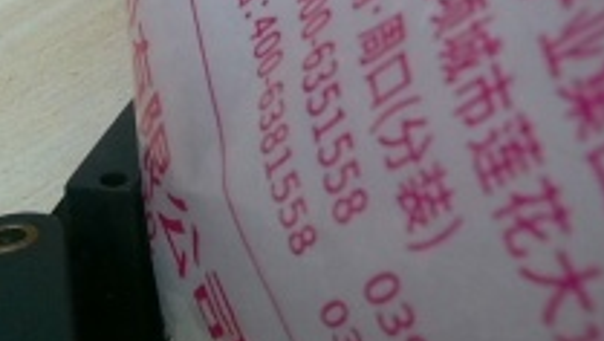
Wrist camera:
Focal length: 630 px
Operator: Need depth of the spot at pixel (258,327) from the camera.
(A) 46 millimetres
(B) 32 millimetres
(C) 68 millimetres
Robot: C
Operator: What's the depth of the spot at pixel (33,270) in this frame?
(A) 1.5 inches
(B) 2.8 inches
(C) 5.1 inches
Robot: B
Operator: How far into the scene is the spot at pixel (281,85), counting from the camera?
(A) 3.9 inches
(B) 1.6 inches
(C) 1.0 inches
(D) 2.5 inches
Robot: D
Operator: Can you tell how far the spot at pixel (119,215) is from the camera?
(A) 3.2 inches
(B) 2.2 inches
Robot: A
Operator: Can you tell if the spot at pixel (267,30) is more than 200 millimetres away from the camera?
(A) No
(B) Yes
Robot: A
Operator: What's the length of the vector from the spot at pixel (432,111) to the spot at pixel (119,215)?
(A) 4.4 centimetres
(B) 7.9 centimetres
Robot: A
